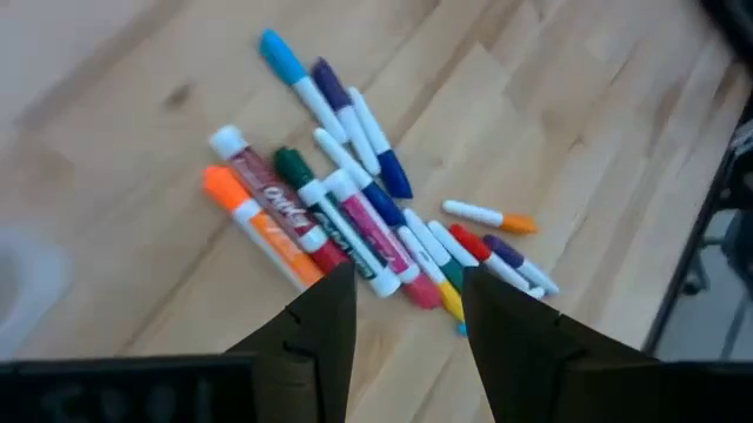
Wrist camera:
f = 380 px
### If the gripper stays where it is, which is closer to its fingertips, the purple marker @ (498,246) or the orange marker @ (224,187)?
orange marker

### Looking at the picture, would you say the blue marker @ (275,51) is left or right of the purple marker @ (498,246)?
left

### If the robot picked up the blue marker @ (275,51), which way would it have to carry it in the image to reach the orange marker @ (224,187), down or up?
down

